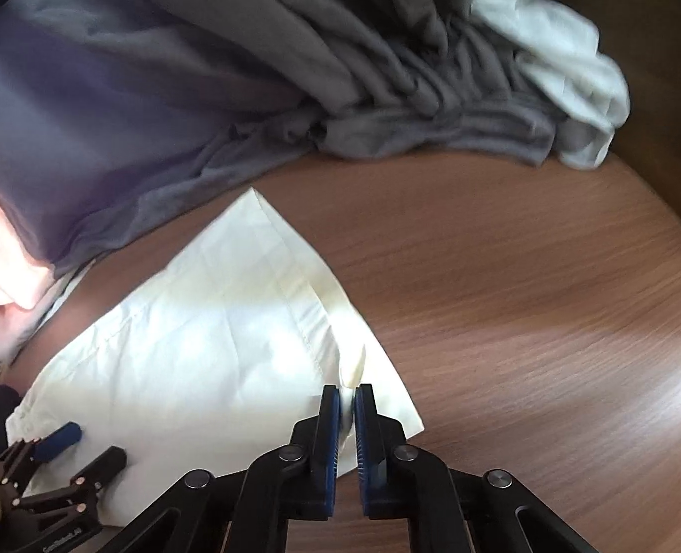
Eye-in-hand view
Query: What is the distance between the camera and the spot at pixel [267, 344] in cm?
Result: 16.9
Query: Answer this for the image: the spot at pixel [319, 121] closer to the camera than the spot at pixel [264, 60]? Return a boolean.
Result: False
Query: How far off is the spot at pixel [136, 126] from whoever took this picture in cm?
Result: 27.4
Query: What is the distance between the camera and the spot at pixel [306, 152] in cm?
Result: 32.8
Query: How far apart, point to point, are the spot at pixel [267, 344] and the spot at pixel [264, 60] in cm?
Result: 22.5
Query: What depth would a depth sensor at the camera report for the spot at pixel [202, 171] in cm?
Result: 32.0
